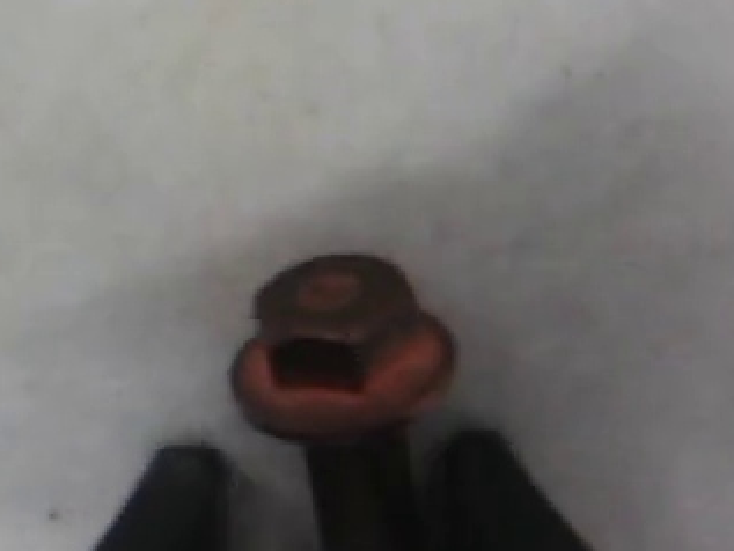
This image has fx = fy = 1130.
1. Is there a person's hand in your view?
No, there is no person's hand in view.
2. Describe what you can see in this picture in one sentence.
A reddish-brown, flanged hex-head bolt with a dark shank is near two dark gripper fingers, against a plain whitish-grey surface.
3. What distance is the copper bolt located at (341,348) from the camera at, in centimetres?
9.9
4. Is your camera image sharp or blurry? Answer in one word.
Blurry
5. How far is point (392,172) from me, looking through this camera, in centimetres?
10.4
